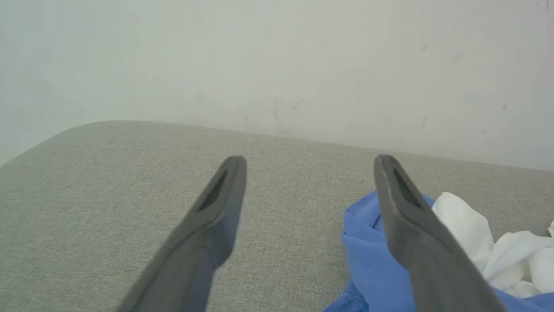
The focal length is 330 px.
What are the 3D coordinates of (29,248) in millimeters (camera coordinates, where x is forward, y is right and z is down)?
(289, -195, 72)

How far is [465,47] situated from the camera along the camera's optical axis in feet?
1.517

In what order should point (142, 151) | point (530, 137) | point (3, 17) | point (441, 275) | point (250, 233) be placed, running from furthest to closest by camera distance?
point (3, 17)
point (530, 137)
point (142, 151)
point (250, 233)
point (441, 275)

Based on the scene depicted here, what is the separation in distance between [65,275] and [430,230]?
0.277m

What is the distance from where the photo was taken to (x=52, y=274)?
266mm

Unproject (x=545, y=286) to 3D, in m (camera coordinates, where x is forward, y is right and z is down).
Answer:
(0.200, 0.174, 0.087)

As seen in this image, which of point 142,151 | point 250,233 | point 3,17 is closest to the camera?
point 250,233

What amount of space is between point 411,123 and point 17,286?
0.531 m

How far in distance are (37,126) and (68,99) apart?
123 millimetres

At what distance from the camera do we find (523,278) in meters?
0.212

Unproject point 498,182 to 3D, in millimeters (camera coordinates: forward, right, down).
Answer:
(365, 262, 34)

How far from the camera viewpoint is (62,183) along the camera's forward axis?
0.367m

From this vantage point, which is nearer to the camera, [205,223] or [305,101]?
[205,223]

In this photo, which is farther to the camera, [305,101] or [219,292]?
[305,101]

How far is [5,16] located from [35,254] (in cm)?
56.7

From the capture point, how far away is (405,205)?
0.264ft

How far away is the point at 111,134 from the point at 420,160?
41.4 centimetres

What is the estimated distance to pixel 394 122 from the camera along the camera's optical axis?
0.560 metres

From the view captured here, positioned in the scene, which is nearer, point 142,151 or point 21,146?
point 142,151

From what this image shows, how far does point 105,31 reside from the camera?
594 millimetres

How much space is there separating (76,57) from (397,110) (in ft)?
1.952

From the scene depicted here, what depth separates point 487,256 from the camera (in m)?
0.218

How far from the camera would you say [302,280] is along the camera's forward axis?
0.819ft
